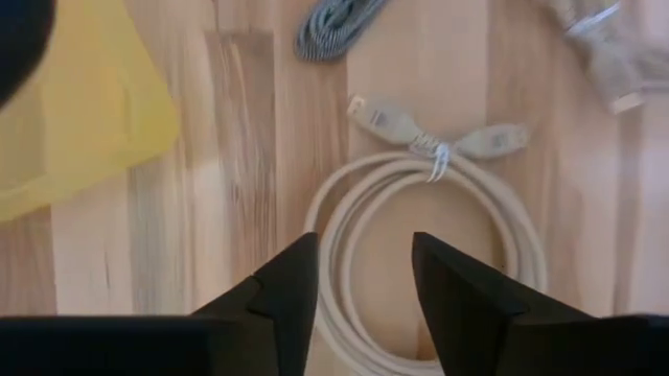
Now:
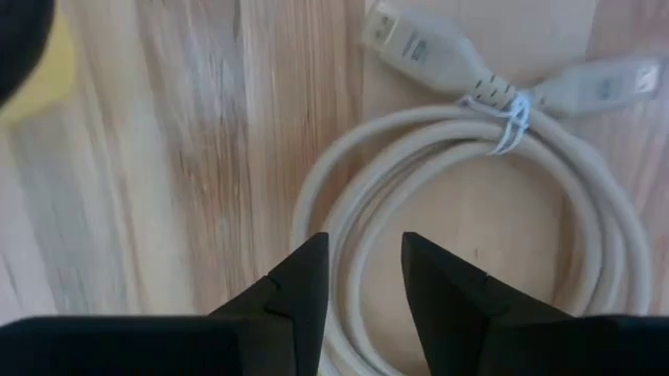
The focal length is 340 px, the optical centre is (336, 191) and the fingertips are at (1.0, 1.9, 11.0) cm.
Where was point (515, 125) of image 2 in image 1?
[441, 161]
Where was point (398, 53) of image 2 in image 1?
[368, 122]
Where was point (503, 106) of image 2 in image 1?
[432, 150]
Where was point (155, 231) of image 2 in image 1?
[209, 240]
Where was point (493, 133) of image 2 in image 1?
[429, 167]
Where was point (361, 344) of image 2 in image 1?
[359, 330]
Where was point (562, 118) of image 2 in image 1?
[475, 160]
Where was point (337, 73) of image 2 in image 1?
[332, 133]
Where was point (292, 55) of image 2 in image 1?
[304, 123]
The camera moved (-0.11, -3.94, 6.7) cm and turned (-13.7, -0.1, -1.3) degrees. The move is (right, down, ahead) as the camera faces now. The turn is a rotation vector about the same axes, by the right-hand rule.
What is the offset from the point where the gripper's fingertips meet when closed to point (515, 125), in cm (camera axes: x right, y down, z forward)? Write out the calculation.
Same point in image 1: (441, 161)
Lens distortion: small
With the camera's turn undone = (441, 161) rotated by (13.7, 0.1, 1.3) degrees = (449, 78)
Parallax in x = 449 - 515 = -66 px
Pixels from centre = 449 - 336 = 113 px
Depth = (focal length * move right - pixels from centre * move ahead) / parallax = (340 * (-0.11) - 113 * 6.7) / (-66) = (-37.4 - 757.1) / (-66) = -794.5 / (-66) = 12.0 cm
Right of the camera = (x - centre x) * depth / focal length = (515 - 336) * 12.0 / 340 = 6.3 cm
Down from the camera = (y - centre y) * depth / focal length = (125 - 191) * 12.0 / 340 = -2.3 cm
From the fingertips = (right, down, depth) - fingertips = (6.3, -2.3, 12.0) - (1.0, 1.9, 11.0) = (5.3, -4.2, 1.0) cm
Would the fingertips close on that exact spot? no
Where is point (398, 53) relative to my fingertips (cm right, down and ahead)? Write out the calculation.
Same point in image 1: (368, 122)
Lens distortion: small
With the camera's turn undone = (368, 122) rotated by (13.7, 0.1, 1.3) degrees = (374, 32)
Parallax in x = 374 - 398 = -24 px
Pixels from centre = 374 - 336 = 38 px
Depth = (focal length * move right - pixels from centre * move ahead) / parallax = (340 * (-0.11) - 38 * 6.7) / (-24) = (-37.4 - 254.6) / (-24) = -292 / (-24) = 12.2 cm
Right of the camera = (x - centre x) * depth / focal length = (398 - 336) * 12.2 / 340 = 2.2 cm
Down from the camera = (y - centre y) * depth / focal length = (53 - 191) * 12.2 / 340 = -5.0 cm
From the fingertips = (right, down, depth) - fingertips = (2.2, -5.0, 12.2) - (1.0, 1.9, 11.0) = (1.2, -6.9, 1.2) cm
Would the fingertips close on that exact spot? no
